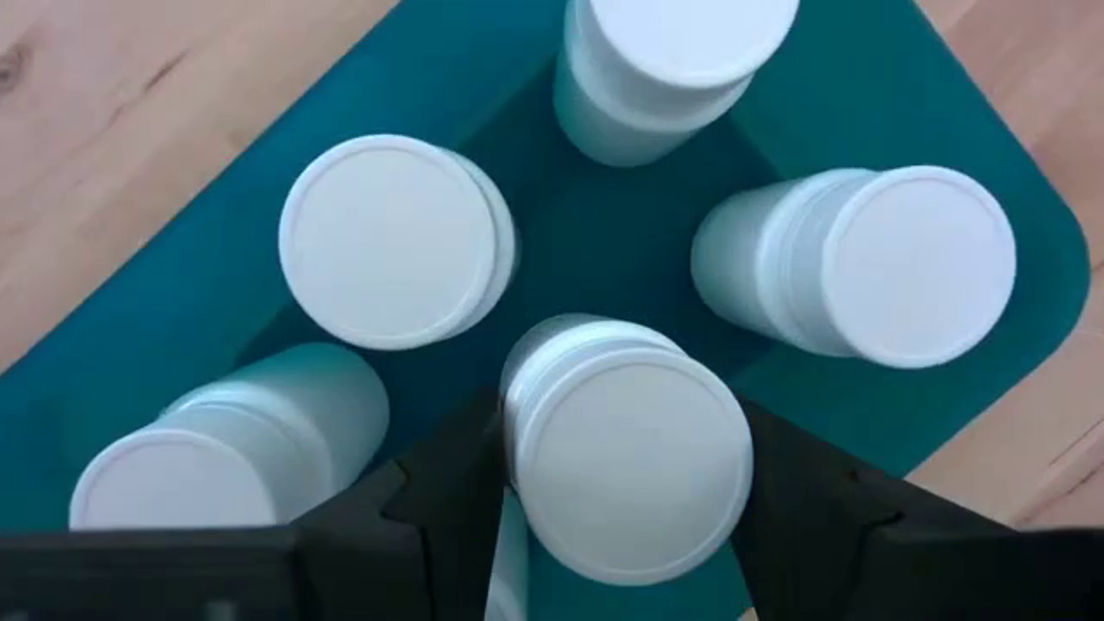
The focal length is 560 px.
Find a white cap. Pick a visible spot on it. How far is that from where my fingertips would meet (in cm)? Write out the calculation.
Where the fingertips would meet: at (608, 414), depth ≈ 11.0 cm
White cap: at (388, 242), depth ≈ 9.0 cm
Forward = object depth - fingertip depth = 9.0 - 11.0 = -2.0 cm
Right of the fingertips ≈ -3.7 cm
Down from the fingertips ≈ -3.1 cm
Distance = sqrt(forward^2 + right^2 + down^2) = sqrt((-2.0)^2 + (-3.7)^2 + (-3.1)^2) = 5.2 cm
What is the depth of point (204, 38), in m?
0.15
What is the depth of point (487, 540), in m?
0.09
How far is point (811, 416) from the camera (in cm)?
15.0
